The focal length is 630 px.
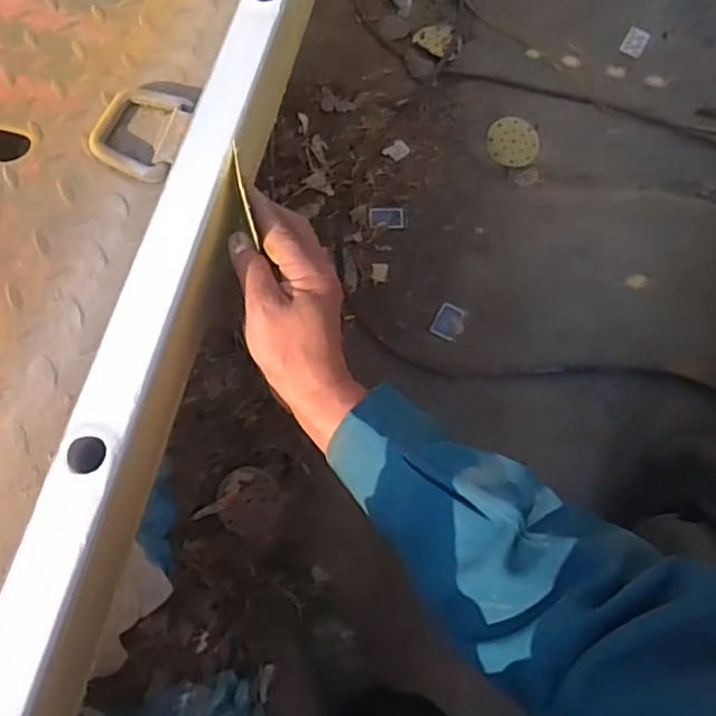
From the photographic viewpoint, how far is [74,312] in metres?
0.442

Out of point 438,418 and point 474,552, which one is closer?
point 474,552

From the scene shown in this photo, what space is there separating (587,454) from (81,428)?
1354 millimetres

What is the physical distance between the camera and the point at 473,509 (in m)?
0.414

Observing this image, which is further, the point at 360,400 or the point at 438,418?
the point at 438,418

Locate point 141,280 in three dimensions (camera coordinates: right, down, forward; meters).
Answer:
(-0.146, -0.053, 0.404)

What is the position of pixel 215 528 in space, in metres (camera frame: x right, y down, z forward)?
(-0.316, 0.358, 1.390)

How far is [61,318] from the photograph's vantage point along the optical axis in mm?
440

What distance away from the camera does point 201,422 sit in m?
1.473

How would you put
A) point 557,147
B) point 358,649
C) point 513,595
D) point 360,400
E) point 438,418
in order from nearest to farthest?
point 513,595, point 360,400, point 358,649, point 438,418, point 557,147

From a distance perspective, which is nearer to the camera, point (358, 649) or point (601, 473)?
point (358, 649)

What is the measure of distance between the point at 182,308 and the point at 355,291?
1154 millimetres

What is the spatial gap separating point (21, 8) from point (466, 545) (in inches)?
22.95

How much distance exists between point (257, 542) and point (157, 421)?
1.022 meters

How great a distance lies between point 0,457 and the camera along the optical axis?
15.94 inches

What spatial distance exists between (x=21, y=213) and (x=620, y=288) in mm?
1520

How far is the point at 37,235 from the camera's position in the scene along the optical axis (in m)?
0.456

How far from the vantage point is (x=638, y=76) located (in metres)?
1.785

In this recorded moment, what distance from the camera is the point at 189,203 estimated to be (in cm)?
42.9

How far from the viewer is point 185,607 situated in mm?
1344

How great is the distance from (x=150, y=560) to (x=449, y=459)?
43.78 inches

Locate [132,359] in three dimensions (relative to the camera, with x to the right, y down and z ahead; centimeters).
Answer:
(-14.4, -0.1, 38.8)

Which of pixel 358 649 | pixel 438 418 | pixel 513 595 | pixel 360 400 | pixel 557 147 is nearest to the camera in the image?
pixel 513 595
